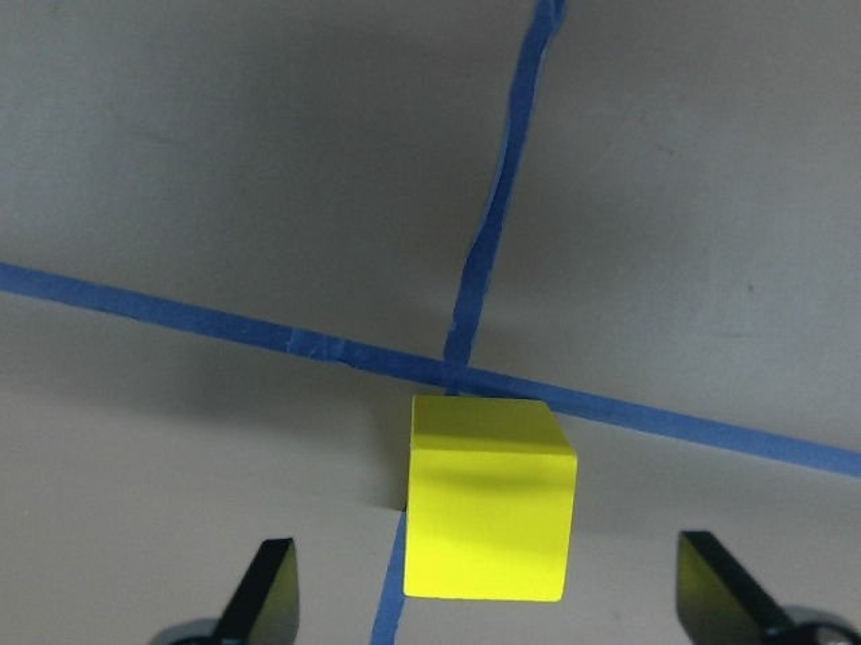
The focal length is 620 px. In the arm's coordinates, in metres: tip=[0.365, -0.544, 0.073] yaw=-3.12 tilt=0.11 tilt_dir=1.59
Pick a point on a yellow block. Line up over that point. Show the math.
Yellow block: pixel (491, 460)
Where the gripper would land: (476, 503)
Gap right in the image ≈ 0.004 m
Gap up in the image ≈ 0.013 m
Image right, in the arm's axes = (cos(yaw), sin(yaw)) = (cos(-3.12), sin(-3.12)) = (-1.000, -0.022)
Image up, in the arm's axes = (-sin(yaw), cos(yaw)) = (0.022, -1.000)
Move = gap right · image right + gap up · image up = 0.004 · (-1.000, -0.022) + 0.013 · (0.022, -1.000) = (-0.004, -0.013) m
Target = tip + move = (0.365, -0.544) + (-0.004, -0.013) = (0.361, -0.557) m
Distance to move = √((-0.004)² + (-0.013)²) = 0.014 m
Already lined up (within 0.02 m)? 0.014 < 0.02, so yes
